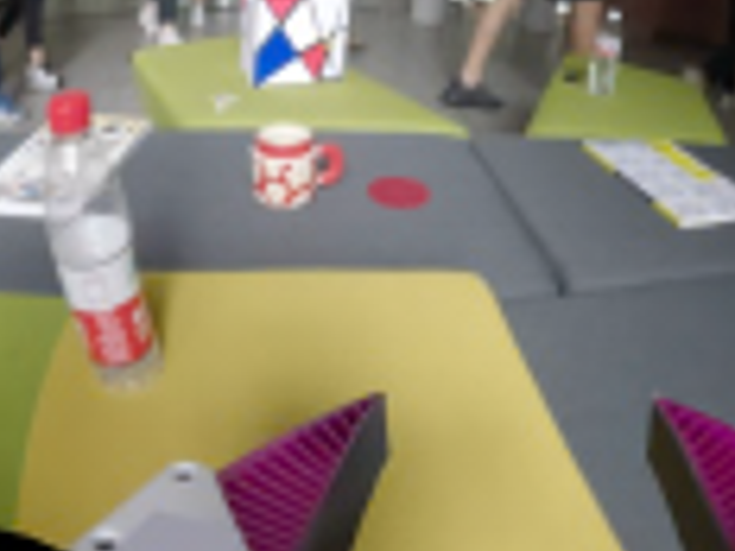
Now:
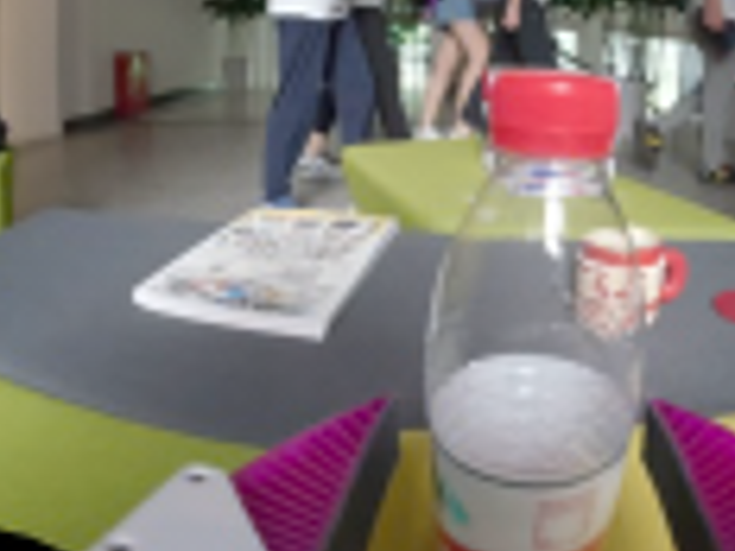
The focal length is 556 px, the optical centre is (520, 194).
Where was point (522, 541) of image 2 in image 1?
[82, 302]
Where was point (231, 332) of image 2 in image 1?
[26, 220]
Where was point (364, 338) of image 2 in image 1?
hidden
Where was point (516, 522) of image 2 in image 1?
[75, 290]
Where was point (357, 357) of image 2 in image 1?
hidden
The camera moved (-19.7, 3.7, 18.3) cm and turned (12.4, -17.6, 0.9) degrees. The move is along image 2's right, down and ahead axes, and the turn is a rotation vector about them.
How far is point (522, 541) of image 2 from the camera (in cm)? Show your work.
Match in image 1: (82, 302)
Lens distortion: too large to triangulate
Estimated depth ≈ 14.3 cm
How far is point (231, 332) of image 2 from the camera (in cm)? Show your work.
Match in image 1: (26, 220)
Lens distortion: too large to triangulate
Estimated depth ≈ 48.7 cm
